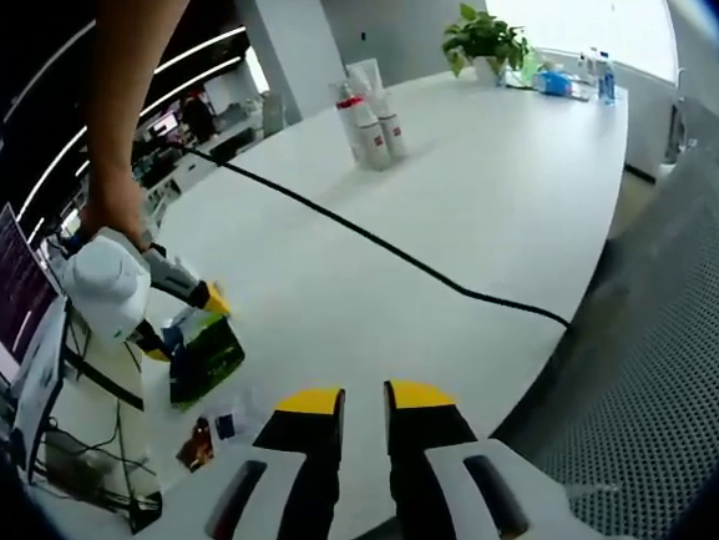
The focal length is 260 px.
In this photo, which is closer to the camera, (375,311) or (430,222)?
(375,311)

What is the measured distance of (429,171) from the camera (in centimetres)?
37.7

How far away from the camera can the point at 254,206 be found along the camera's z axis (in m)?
0.483

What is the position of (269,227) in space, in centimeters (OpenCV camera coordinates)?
(-14.2, -6.6, 39.8)

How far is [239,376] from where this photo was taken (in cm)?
22.3

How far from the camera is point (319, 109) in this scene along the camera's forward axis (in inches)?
100.03

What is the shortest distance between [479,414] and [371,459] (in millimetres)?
78

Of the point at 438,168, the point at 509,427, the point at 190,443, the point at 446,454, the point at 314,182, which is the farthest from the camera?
the point at 314,182

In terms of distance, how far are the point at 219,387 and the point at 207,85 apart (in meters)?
6.083

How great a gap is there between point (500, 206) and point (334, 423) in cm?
29.3

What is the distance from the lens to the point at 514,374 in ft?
0.506

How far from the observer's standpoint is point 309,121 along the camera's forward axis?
957 mm

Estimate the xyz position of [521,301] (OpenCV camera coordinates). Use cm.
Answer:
(13.5, 2.7, 19.0)

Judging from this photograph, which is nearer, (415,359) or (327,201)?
(415,359)

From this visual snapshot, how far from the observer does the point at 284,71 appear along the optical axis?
2.120 meters

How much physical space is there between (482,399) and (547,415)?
0.051 metres

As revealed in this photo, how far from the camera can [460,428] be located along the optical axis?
0.065 meters

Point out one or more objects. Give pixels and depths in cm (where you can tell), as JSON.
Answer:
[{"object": "black cable", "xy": [386, 246]}, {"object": "table", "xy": [461, 198], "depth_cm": 30.6}, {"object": "green pouch", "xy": [211, 359], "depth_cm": 24.3}, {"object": "potted plant", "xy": [486, 44]}]
